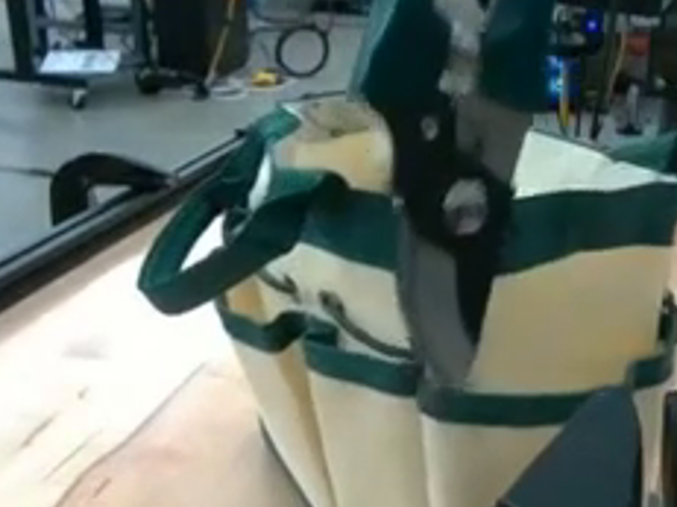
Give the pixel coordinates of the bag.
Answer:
(338, 417)

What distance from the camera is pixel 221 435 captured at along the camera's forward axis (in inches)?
17.54

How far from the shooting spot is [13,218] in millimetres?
2895

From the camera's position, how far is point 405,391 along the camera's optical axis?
248 millimetres

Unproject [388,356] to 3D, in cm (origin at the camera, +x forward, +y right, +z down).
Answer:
(24.8, 1.4, 2.6)

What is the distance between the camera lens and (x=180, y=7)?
3874mm

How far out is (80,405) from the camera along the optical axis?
476 millimetres

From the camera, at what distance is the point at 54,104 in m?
3.979

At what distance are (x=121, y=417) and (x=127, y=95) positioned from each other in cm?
381.0

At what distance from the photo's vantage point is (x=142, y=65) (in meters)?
3.970

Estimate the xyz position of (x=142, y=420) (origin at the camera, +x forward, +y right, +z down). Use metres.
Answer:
(0.462, -0.085, 0.076)

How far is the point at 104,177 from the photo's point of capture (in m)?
0.707
